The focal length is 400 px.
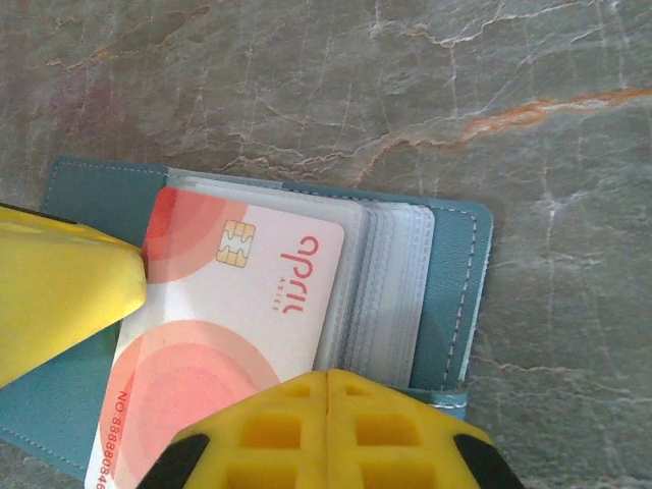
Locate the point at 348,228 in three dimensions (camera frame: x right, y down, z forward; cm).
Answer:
(0.5, -0.3, 9.6)

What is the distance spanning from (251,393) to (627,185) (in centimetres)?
9.8

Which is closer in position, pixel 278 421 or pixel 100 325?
pixel 278 421

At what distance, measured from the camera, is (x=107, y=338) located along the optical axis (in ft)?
0.40

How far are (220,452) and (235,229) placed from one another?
0.06 meters

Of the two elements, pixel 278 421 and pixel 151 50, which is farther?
pixel 151 50

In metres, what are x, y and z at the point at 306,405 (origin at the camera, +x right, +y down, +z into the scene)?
(-0.004, 0.030, 0.073)

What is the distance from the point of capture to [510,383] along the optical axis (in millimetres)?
88

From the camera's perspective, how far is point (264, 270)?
0.10 meters

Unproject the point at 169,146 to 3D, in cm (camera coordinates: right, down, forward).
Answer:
(-6.4, -3.8, 15.8)

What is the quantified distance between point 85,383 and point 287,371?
7.5 centimetres

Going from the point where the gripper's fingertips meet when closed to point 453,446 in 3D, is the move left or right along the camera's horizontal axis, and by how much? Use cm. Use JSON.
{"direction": "right", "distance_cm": 1.8}

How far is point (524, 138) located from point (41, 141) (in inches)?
8.85

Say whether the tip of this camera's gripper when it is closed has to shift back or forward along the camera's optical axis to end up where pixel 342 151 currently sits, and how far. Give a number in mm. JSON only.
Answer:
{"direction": "forward", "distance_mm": 28}

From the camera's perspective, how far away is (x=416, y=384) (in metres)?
0.09

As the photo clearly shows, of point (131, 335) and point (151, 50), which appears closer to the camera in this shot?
point (131, 335)

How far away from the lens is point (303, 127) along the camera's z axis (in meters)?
0.13

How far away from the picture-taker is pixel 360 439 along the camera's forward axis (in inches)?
2.77

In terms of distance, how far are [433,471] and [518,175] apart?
7.1 cm

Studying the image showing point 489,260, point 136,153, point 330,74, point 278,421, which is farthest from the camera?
point 136,153

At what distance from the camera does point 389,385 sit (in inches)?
3.61

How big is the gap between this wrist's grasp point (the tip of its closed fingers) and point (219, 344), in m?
0.03

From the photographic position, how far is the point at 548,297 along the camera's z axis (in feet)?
0.29

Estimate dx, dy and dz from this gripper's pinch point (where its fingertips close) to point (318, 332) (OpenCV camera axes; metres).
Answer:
(-0.003, -0.014, 0.000)

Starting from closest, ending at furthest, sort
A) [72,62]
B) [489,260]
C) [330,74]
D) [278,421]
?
[278,421] < [489,260] < [330,74] < [72,62]

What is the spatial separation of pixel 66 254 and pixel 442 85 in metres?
0.11

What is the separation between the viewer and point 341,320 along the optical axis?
0.306 feet
